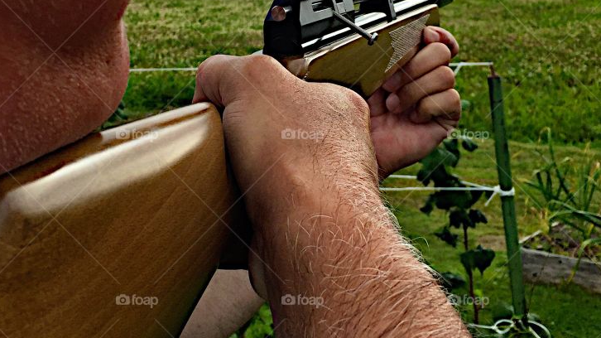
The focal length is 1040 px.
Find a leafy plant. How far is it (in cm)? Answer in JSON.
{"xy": [457, 210], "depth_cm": 314.2}
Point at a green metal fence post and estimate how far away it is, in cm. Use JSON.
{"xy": [510, 236], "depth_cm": 271.0}
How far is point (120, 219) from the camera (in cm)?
116.4
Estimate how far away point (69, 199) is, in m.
1.130
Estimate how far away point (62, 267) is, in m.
1.112
